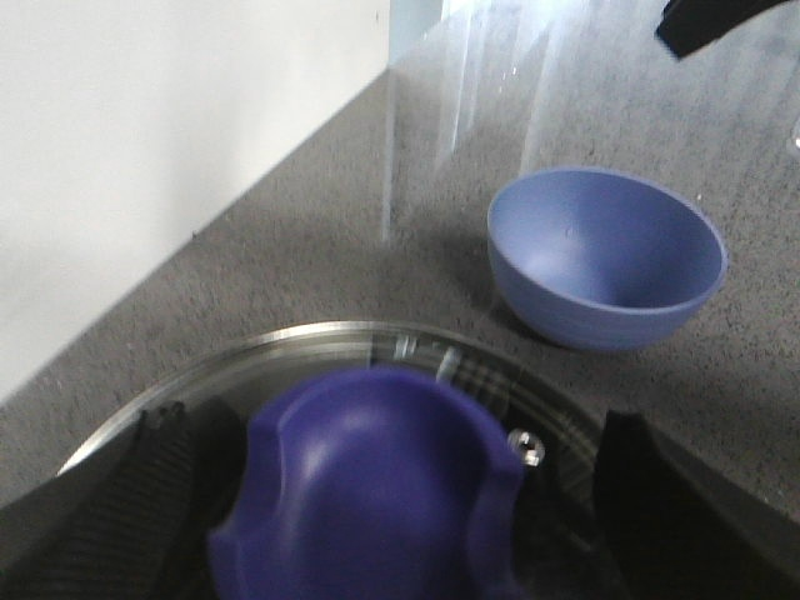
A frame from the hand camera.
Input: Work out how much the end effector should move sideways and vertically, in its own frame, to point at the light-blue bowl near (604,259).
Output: Shift 15.5 centimetres right and 7.7 centimetres down.
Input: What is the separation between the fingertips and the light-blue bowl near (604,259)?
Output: 37.5 centimetres from the fingertips.
